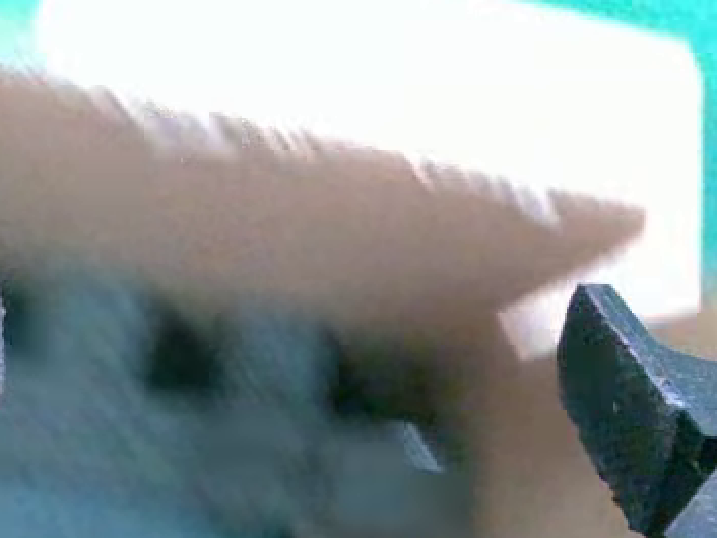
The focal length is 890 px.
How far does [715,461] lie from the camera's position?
0.379 ft

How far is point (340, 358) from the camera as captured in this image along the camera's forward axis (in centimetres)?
40.7

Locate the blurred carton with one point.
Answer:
(238, 195)

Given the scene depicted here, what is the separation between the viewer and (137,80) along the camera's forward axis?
0.24 m

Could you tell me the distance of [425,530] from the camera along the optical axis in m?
0.39

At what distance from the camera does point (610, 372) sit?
138 mm

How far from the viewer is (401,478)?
1.273 ft
